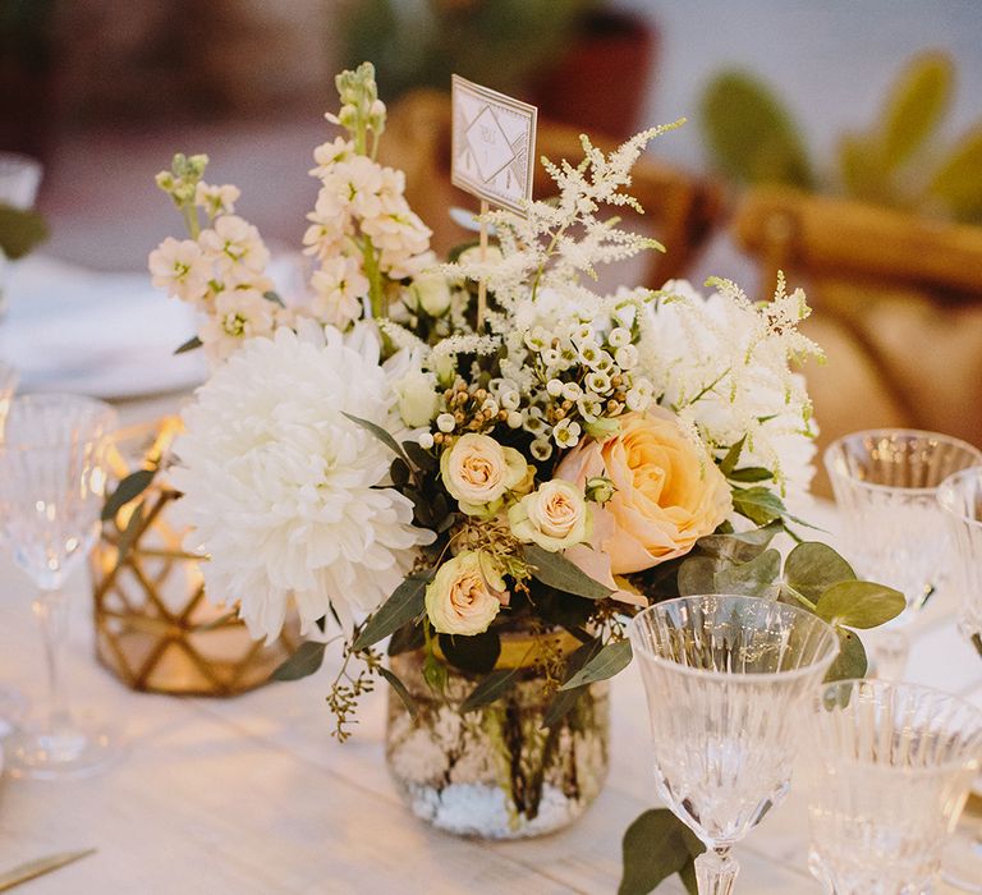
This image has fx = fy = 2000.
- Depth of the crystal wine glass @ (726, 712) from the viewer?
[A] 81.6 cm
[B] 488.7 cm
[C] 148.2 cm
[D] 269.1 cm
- A
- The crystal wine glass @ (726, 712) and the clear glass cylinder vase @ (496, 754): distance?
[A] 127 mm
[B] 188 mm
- B
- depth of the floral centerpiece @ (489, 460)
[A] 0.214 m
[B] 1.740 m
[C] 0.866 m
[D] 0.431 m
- C
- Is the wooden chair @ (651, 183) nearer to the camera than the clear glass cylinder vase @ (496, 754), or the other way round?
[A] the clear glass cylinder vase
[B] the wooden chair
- A
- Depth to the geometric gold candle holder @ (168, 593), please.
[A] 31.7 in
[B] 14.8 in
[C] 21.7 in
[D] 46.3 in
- D
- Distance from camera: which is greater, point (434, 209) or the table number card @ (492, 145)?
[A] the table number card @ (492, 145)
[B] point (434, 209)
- B
